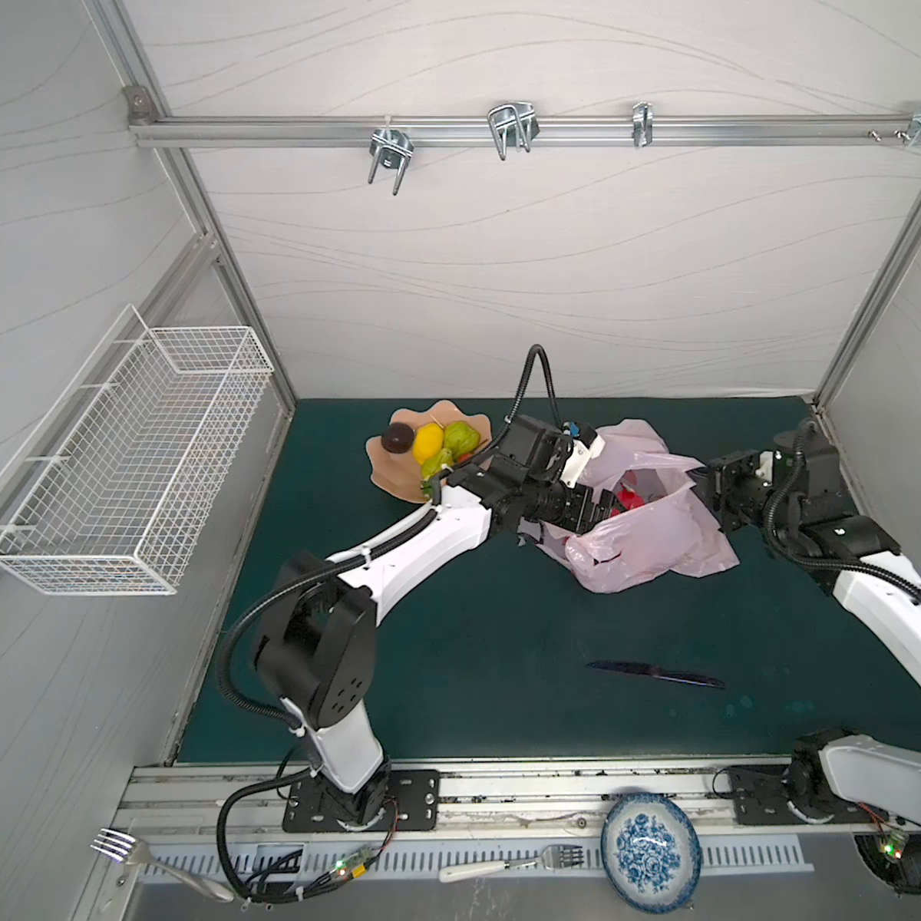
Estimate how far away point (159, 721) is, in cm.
83.0
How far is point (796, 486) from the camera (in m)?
0.610
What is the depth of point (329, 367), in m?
1.196
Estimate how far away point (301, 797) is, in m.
0.749
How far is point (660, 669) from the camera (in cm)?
87.1
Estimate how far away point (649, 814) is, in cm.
72.3
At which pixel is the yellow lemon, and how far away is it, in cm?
(428, 437), 110.6 cm
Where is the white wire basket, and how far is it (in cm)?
(176, 407), 78.6 cm
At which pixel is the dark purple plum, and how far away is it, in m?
(396, 438), 1.078 m
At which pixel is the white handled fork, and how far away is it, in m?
(553, 856), 0.714 m
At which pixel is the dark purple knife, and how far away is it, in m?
(625, 667), 0.872 m
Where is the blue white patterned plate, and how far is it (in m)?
(651, 847), 0.713 m
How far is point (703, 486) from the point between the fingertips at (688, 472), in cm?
7.6
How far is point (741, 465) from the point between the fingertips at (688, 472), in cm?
10.5
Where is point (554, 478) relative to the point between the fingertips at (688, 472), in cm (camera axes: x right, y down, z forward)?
-19.8, 0.5, -8.4
